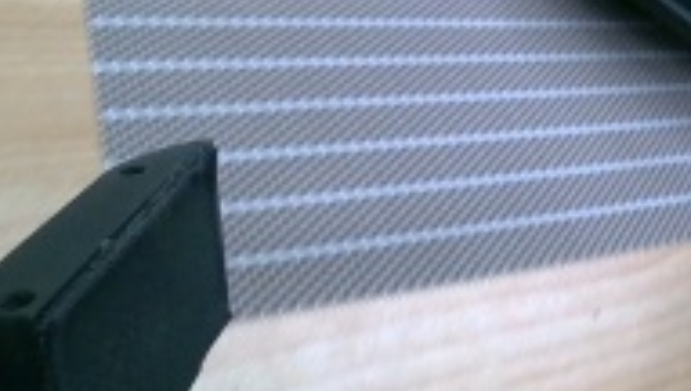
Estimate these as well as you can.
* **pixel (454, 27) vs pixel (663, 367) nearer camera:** pixel (663, 367)
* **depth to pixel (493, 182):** 20 cm
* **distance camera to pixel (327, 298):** 18 cm
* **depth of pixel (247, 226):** 18 cm
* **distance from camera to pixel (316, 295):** 18 cm
